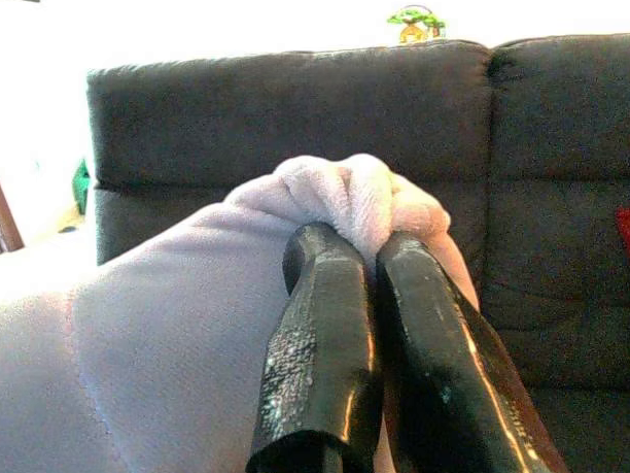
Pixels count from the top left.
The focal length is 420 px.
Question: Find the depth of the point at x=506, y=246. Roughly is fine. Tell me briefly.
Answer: Around 0.62 m.

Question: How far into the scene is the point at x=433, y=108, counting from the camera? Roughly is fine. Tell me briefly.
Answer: Looks like 0.58 m.

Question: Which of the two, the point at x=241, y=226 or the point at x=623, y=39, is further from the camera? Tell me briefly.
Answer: The point at x=623, y=39, by depth.

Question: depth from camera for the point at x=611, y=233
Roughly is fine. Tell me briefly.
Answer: Depth: 0.58 m.

